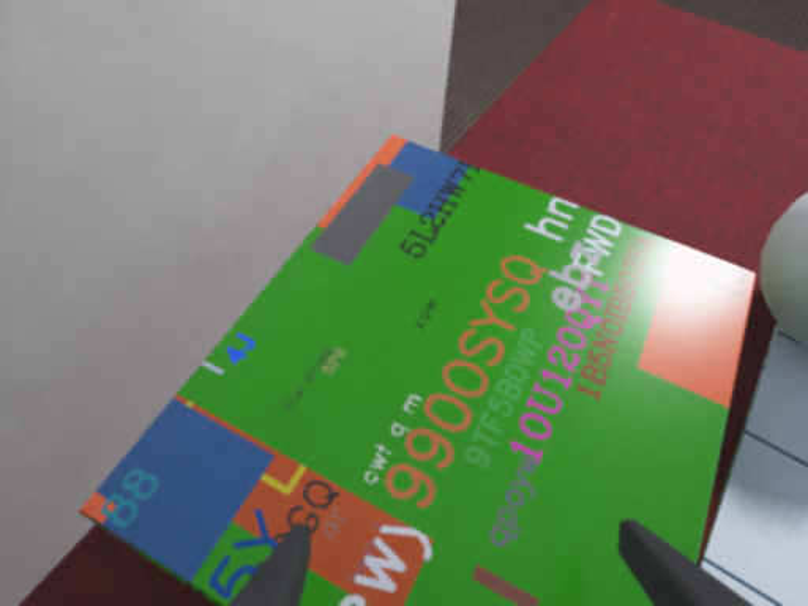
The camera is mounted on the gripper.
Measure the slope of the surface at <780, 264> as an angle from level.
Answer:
About 89 degrees.
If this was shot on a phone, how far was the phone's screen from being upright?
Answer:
About 57 degrees.
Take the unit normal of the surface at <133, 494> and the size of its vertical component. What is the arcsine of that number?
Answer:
About 90 degrees.
